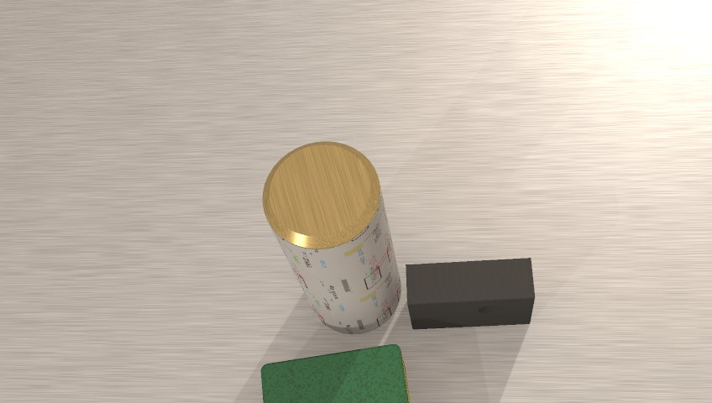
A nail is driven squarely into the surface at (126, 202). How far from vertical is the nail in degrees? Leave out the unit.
0
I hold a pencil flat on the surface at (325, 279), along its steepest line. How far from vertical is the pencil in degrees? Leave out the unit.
0
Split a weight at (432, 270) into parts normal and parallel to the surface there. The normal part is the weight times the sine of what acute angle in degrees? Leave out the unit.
90
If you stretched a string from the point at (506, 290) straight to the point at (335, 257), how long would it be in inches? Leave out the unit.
4
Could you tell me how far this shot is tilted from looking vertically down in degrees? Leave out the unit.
26
